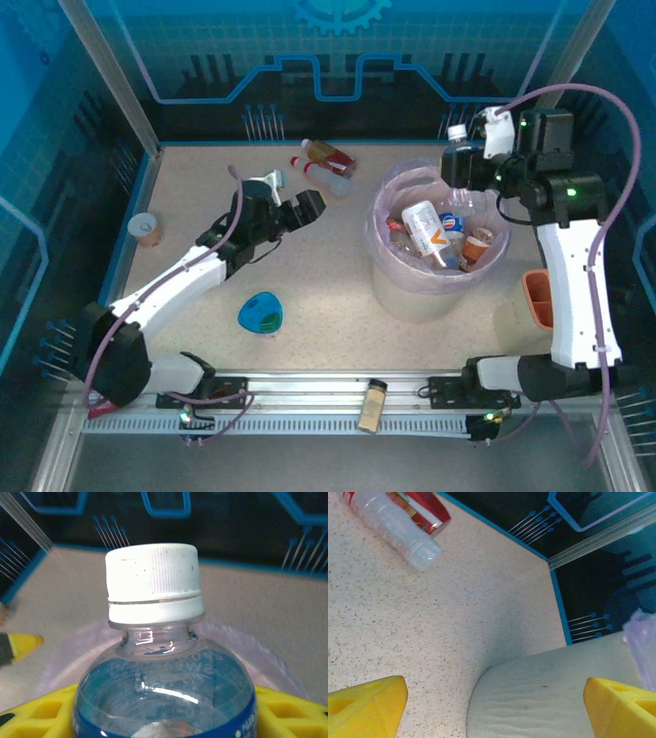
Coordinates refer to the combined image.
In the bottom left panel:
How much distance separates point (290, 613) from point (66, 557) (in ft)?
2.616

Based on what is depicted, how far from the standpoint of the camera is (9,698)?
543 millimetres

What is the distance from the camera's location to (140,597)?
0.067 meters

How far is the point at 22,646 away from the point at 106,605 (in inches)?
14.38

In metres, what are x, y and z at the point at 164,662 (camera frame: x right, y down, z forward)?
(0.000, 0.015, 0.068)

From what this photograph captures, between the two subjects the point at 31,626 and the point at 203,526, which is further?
the point at 31,626

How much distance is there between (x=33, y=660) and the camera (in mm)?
588

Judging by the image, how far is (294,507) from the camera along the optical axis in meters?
0.428

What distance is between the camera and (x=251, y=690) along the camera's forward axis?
0.226ft

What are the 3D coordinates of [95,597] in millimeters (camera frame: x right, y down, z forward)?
(-227, -63, 657)

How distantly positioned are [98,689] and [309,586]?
0.615 metres

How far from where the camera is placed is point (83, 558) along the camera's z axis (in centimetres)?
76.9

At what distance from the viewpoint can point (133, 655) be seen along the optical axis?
0.071 meters

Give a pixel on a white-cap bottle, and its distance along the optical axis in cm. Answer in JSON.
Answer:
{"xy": [151, 579], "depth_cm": 6.6}

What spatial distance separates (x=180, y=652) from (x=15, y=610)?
83.2cm

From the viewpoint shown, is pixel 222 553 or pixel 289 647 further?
pixel 222 553

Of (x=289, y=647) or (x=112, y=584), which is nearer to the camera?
(x=112, y=584)

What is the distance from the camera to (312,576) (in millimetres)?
535
